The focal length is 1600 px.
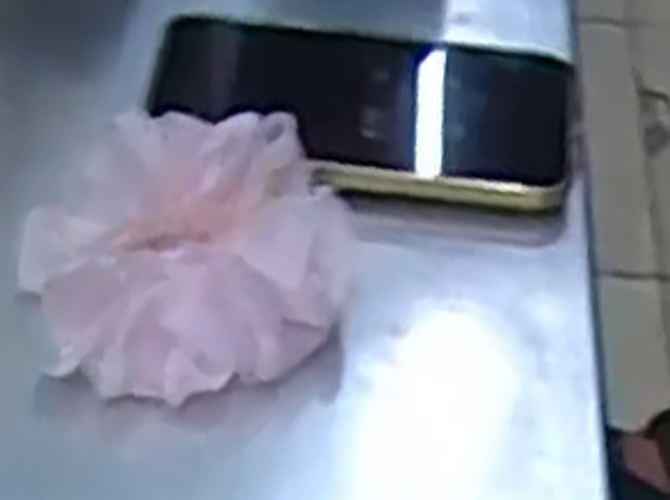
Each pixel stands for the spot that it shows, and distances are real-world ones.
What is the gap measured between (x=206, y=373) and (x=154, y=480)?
3.8 cm

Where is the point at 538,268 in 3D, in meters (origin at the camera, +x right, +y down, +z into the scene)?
(0.075, 0.007, 0.588)

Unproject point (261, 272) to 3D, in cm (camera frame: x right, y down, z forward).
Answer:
(-2.4, 0.7, 52.7)

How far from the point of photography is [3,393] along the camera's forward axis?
0.541 meters

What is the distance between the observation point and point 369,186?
594 mm

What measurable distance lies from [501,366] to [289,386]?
0.244 ft

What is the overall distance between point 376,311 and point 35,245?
12.1 centimetres

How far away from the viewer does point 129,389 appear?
1.724ft

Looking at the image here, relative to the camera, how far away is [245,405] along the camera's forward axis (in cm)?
53.9

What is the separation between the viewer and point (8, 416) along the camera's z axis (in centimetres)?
53.5

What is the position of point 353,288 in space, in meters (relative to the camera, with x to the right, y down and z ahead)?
(0.006, 0.014, 0.559)

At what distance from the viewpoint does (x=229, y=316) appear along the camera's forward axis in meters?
0.523

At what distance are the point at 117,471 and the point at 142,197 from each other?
9.6 centimetres

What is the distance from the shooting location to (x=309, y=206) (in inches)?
21.08

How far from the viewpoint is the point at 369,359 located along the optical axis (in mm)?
557

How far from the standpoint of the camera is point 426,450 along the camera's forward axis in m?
0.534

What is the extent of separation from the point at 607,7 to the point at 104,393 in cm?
143.9
